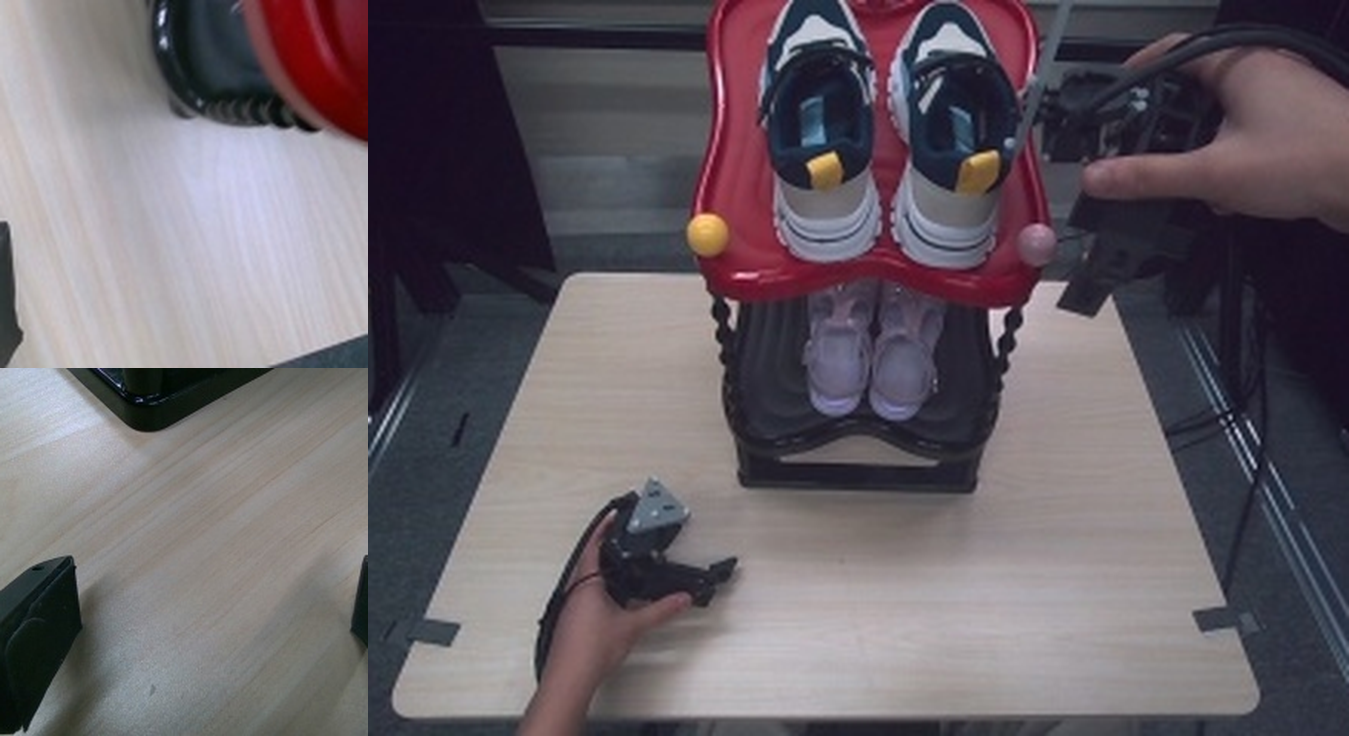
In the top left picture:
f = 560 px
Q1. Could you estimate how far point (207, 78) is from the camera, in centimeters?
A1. 36.7 cm

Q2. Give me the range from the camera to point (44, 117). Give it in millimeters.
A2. 452 mm

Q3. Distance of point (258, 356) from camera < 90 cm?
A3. yes

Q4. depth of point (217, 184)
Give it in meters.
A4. 0.483 m

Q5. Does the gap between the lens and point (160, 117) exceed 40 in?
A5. no

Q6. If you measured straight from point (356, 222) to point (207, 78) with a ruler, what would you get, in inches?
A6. 8.8 in

